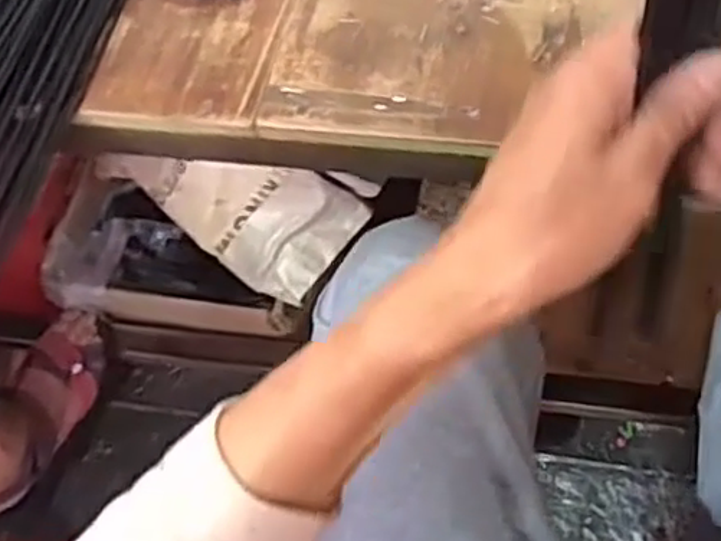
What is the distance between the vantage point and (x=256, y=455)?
30.6 cm

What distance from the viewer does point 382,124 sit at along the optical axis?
1.685 ft

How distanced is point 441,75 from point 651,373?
2.284ft

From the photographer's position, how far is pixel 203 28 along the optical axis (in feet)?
1.857

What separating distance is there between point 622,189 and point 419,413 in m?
0.246

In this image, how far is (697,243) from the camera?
1.020 meters

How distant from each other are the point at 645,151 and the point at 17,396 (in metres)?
0.915

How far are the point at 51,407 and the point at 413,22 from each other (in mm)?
705

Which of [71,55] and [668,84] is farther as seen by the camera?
[71,55]

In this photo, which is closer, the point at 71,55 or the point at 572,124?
the point at 572,124

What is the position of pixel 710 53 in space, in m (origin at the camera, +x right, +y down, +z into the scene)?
(0.120, -0.074, 0.274)

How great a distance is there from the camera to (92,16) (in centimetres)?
57.7

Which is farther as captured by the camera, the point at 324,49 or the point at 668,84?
the point at 324,49

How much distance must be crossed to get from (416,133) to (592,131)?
0.803 ft

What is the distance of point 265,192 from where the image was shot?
962 millimetres

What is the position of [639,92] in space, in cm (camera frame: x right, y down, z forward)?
(9.6, -6.1, 28.0)

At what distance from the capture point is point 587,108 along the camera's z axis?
0.269m

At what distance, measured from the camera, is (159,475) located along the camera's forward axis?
33.3cm

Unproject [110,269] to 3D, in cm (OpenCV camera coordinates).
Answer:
(-30.2, -0.8, 114.7)

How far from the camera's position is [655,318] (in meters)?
1.066

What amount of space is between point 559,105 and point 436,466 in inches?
10.63
